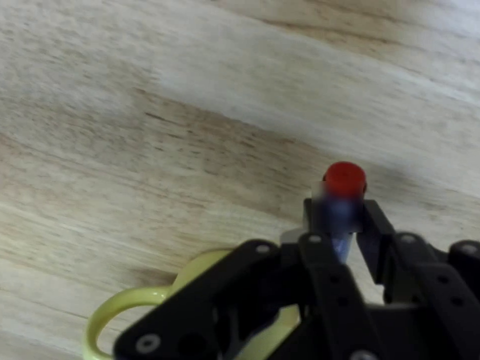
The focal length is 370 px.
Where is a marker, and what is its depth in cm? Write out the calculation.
Location: (344, 178)
Opposite edges: (321, 207), (357, 215)
Span in pixels = sqrt((357 - 321)^2 + (215 - 207)^2) = 37 px
Actual span: about 1.6 cm
Depth = focal length * actual span / span in pixels = 370 * 1.6 / 37 = 16.0 cm
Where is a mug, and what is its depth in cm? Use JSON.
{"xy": [140, 296], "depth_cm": 23.2}
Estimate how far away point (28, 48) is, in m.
0.197
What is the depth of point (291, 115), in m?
0.196
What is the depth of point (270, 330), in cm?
19.3
